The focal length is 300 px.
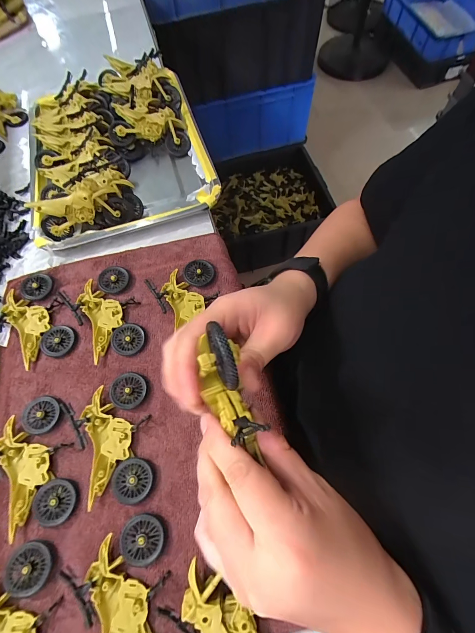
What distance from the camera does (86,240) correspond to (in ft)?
1.283

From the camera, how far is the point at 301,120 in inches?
46.70

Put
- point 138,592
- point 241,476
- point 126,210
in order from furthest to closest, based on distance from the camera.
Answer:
point 126,210
point 138,592
point 241,476

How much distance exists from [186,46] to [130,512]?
1.077 meters

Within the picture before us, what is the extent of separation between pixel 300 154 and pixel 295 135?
85 mm

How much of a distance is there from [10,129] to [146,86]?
258 millimetres

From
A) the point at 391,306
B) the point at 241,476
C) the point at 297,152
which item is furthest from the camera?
the point at 297,152

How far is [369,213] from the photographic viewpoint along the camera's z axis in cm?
30.6

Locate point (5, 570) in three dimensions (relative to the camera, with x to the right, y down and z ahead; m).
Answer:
(-0.198, 0.218, 0.256)

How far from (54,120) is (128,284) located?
31.3cm

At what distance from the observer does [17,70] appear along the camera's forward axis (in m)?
0.685

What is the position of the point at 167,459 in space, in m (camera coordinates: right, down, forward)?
(-0.068, 0.139, 0.291)

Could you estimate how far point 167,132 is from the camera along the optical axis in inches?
18.40

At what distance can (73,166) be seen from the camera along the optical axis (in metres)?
0.424

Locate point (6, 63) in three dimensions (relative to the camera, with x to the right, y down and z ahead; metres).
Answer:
(-0.516, -0.567, 0.670)

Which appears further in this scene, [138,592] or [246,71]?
[246,71]

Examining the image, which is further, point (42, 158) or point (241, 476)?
point (42, 158)

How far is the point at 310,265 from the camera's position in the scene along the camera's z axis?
26.3 cm

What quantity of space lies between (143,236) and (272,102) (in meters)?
0.976

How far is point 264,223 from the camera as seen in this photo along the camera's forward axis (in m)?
1.125

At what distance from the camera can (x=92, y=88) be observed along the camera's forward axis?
495 mm

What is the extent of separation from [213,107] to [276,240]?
502 mm

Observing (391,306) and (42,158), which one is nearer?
(391,306)
